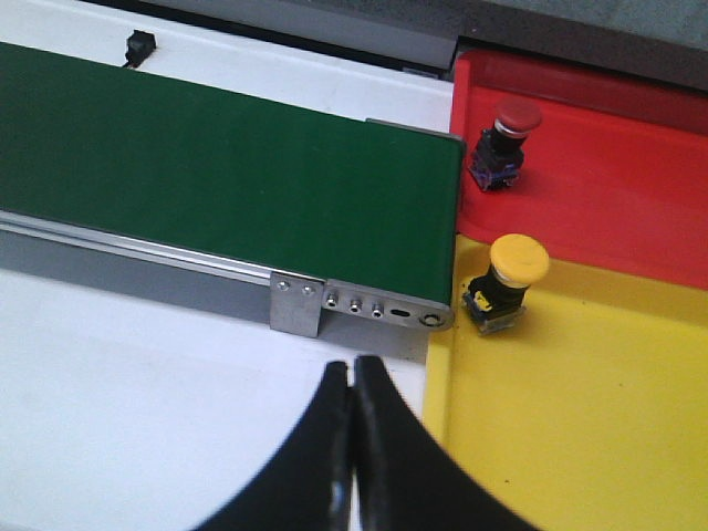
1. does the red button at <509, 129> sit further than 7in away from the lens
yes
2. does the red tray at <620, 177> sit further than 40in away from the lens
no
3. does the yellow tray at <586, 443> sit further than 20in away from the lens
no
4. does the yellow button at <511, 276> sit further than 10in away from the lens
yes
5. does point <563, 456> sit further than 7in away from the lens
yes
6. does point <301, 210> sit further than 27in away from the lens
no
